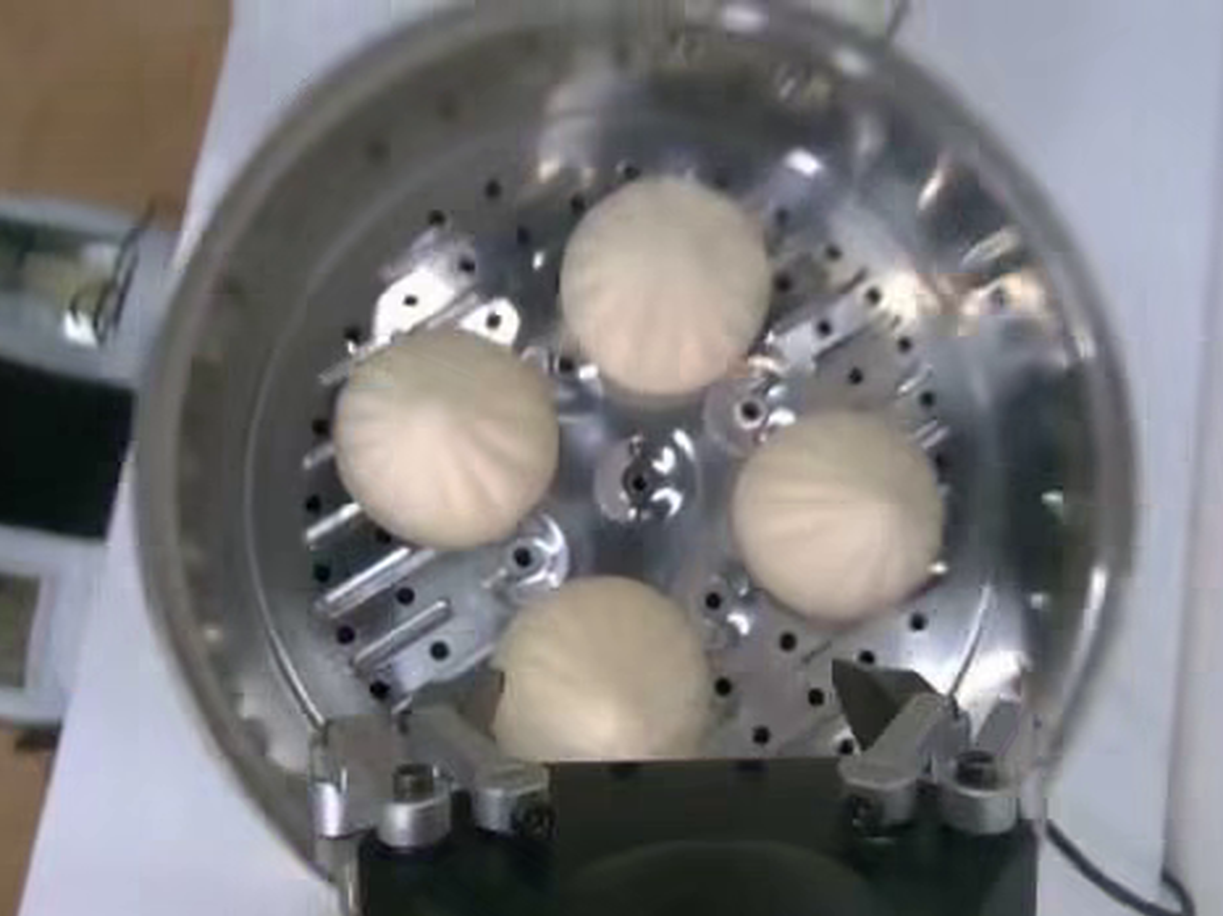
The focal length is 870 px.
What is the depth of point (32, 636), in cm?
91.4
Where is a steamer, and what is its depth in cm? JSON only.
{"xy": [198, 471], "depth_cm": 26.6}
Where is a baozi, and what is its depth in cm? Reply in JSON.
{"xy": [667, 282], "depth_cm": 28.7}
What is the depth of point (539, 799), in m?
0.153
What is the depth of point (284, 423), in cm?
31.1
